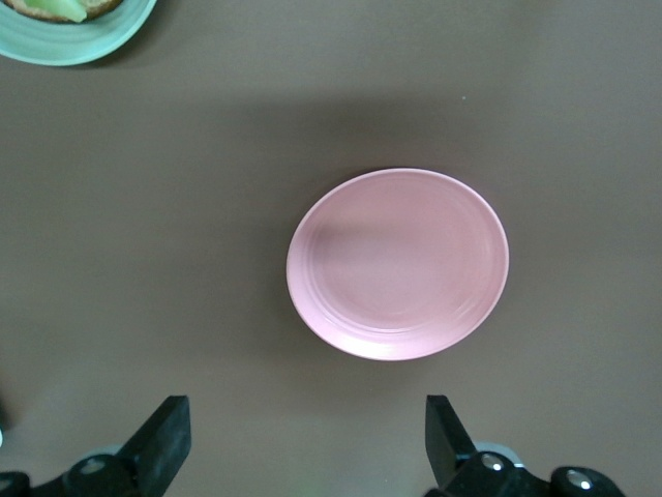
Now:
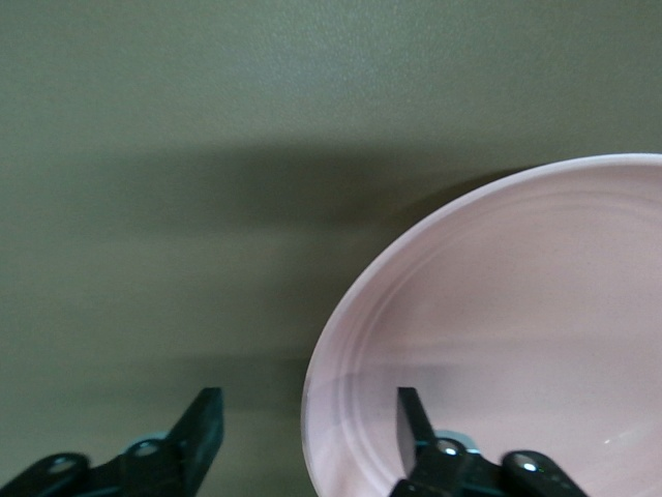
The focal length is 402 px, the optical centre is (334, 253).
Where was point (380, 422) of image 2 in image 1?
[318, 271]
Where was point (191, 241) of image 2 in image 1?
[242, 189]
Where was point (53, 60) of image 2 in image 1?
[190, 113]
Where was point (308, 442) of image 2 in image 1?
[289, 277]
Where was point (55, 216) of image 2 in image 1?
[184, 176]
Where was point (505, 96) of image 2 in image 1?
[372, 138]
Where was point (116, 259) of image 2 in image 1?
[208, 195]
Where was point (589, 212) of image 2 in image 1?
[406, 186]
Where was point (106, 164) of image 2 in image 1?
[208, 155]
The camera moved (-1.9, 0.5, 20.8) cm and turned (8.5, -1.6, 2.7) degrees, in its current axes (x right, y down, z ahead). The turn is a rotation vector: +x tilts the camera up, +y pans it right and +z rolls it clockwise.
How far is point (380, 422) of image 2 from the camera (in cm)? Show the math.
Match in image 1: (318, 271)
Lens distortion: small
With the camera's turn undone = (318, 271) rotated by (-8.5, 1.6, -2.7) degrees = (331, 332)
Disparity in y = 332 - 422 = -90 px
Pixels from centre = 332 - 253 = 79 px
Depth = (focal length × move down - pixels from centre × move ahead) / disparity = (402 × 0.5 - 79 × 20.8) / (-90) = (201 - 1643.2) / (-90) = -1442.2 / (-90) = 16.0 cm
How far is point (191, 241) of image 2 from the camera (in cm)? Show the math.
Match in image 1: (242, 189)
Lens distortion: small
With the camera's turn undone = (242, 189) rotated by (-8.5, 1.6, -2.7) degrees = (253, 253)
Disparity in x = 253 - 191 = 62 px
Pixels from centre = 253 - 334 = -81 px
Depth = (focal length × move right - pixels from centre × move ahead) / disparity = (402 × (-1.9) - (-81) × 20.8) / 62 = (-763.8 - (-1684.8)) / 62 = 921 / 62 = 14.9 cm
